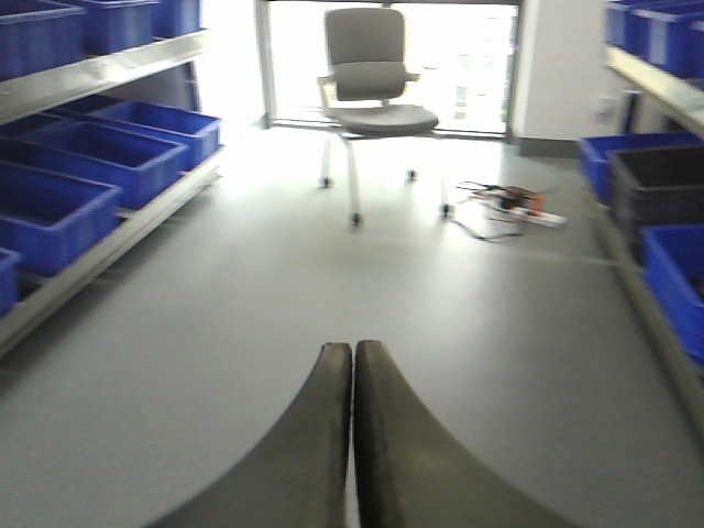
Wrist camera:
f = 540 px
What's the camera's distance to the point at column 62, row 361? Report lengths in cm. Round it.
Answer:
Around 162 centimetres.
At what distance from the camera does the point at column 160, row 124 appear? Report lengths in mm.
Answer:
Looks like 2671 millimetres.
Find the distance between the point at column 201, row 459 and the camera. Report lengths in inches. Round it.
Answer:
Roughly 51 inches.
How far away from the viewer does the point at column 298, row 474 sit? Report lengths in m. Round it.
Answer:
0.07 metres or so.
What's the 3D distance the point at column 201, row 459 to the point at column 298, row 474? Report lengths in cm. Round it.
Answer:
Roughly 135 centimetres.
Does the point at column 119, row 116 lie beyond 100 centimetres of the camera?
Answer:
Yep.
